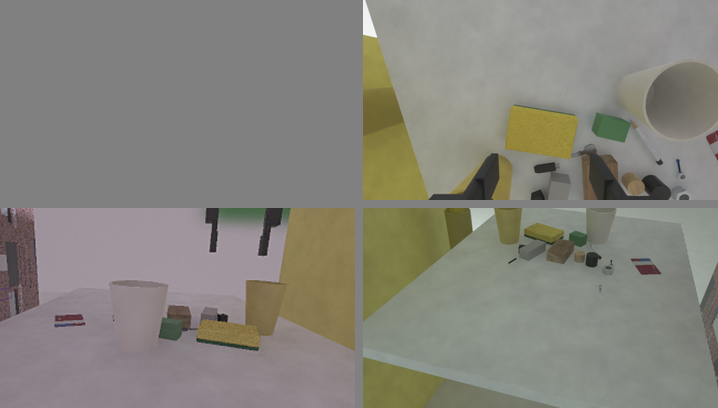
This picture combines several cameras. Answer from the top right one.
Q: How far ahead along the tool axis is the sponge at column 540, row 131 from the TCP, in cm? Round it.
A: 13
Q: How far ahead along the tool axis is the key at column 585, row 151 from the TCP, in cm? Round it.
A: 15
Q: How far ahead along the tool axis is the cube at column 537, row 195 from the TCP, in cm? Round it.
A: 14
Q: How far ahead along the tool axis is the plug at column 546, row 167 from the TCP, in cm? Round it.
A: 15
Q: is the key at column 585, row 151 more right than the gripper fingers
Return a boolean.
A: true
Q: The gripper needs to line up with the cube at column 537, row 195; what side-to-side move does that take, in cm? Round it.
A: left 1
